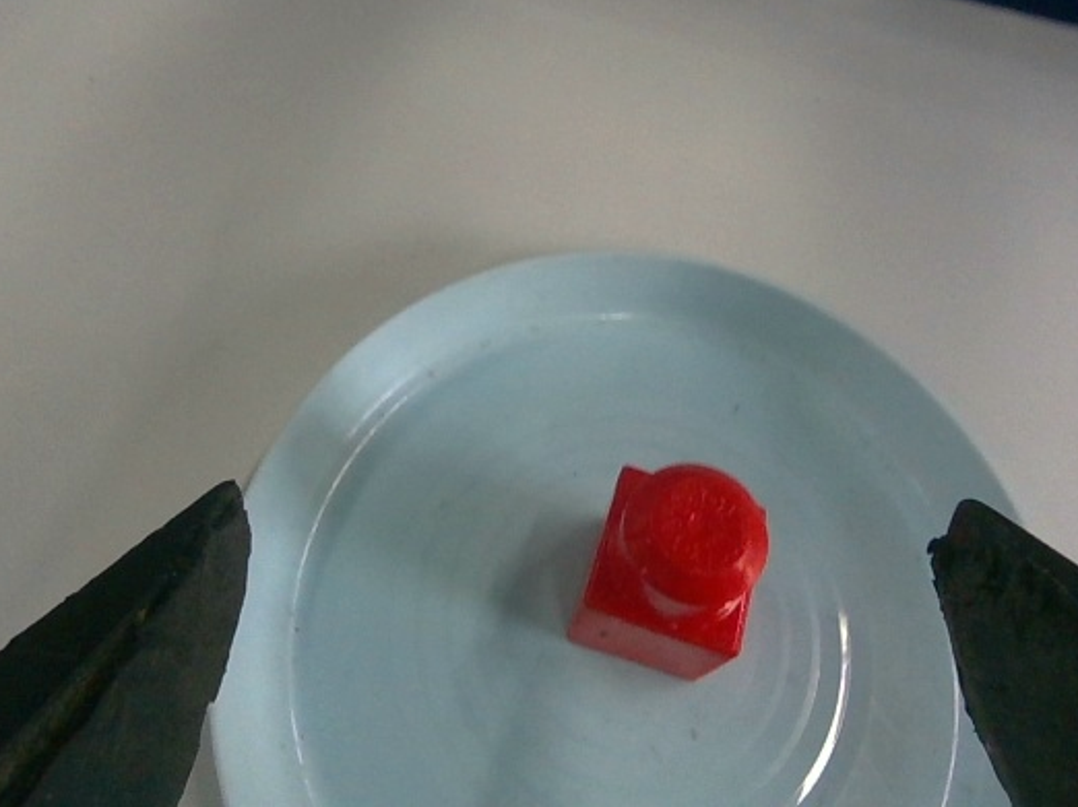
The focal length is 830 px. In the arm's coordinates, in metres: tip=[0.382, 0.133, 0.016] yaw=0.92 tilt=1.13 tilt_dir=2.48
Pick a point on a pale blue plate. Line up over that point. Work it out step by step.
Pale blue plate: pixel (445, 498)
Going straight down, the gripper lands at: (550, 689)
Error right in the picture ≈ -0.026 m
Error up in the picture ≈ 0.044 m
Picture right, in the arm's axes = (cos(yaw), sin(yaw)) = (cos(0.92), sin(0.92)) = (0.606, 0.796)
Picture up, in the arm's axes = (-sin(yaw), cos(yaw)) = (-0.796, 0.606)
Move = error right × picture right + error up × picture up = -0.026 × (0.606, 0.796) + 0.044 × (-0.796, 0.606) = (-0.051, 0.006) m
Target = tip + move = (0.382, 0.133) + (-0.051, 0.006) = (0.331, 0.139) m
Distance to move = √((-0.051)² + 0.006²) = 0.051 m
Lined up before the move (within 0.02 m)? 0.051 ≥ 0.02, so no
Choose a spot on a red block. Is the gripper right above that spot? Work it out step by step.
Red block: pixel (676, 564)
Going straight down, the gripper lands at: (550, 689)
Error right in the picture ≈ 0.020 m
Error up in the picture ≈ 0.012 m
Picture right, in the arm's axes = (cos(yaw), sin(yaw)) = (cos(0.92), sin(0.92)) = (0.606, 0.796)
Picture up, in the arm's axes = (-sin(yaw), cos(yaw)) = (-0.796, 0.606)
Move = error right × picture right + error up × picture up = 0.020 × (0.606, 0.796) + 0.012 × (-0.796, 0.606) = (0.003, 0.023) m
Target = tip + move = (0.382, 0.133) + (0.003, 0.023) = (0.385, 0.156) m
Distance to move = √(0.003² + 0.023²) = 0.023 m
Lined up (within 0.02 m)? 0.023 ≥ 0.02, so no
